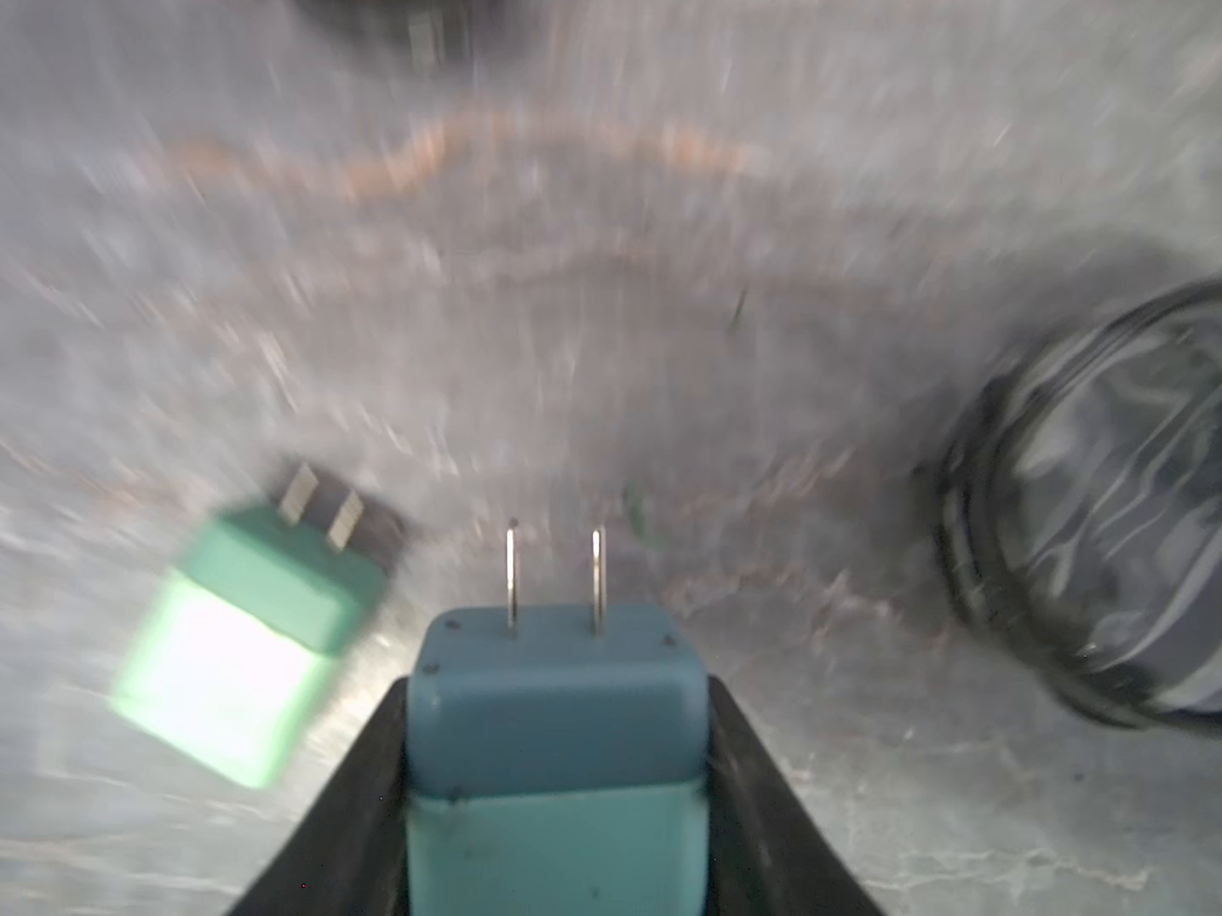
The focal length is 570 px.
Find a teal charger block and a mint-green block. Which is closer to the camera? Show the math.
Teal charger block: pixel (559, 718), depth: about 7.3 cm
Mint-green block: pixel (264, 563), depth: about 13.1 cm
Compare the depths: 7.3 < 13.1
Closer to the camera: teal charger block
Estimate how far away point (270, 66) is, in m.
0.16
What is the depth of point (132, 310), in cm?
15.7
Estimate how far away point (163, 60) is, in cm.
16.3
